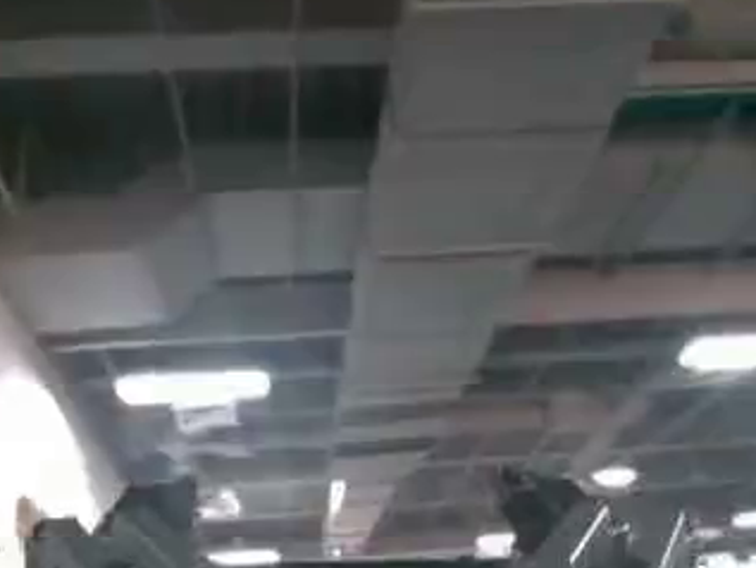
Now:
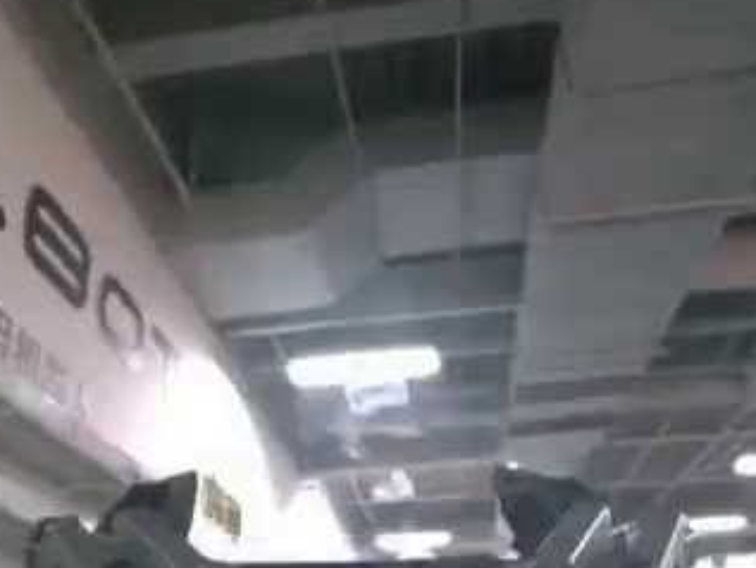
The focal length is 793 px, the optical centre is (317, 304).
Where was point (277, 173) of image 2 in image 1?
[110, 187]
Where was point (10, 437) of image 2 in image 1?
out of view
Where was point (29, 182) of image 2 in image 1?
out of view
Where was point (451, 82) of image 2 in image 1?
[286, 113]
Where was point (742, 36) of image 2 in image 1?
[546, 98]
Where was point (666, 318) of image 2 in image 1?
[480, 349]
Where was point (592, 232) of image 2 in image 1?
[414, 266]
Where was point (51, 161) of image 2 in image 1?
out of view
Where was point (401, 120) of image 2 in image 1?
[238, 144]
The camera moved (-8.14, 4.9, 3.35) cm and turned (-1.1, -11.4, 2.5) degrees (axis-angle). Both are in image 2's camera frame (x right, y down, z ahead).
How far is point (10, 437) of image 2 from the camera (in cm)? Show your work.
Match in image 1: out of view, so can't triangulate
Depth ≈ 295.3 cm
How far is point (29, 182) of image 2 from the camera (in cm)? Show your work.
Match in image 1: out of view, so can't triangulate
Depth ≈ 368.7 cm
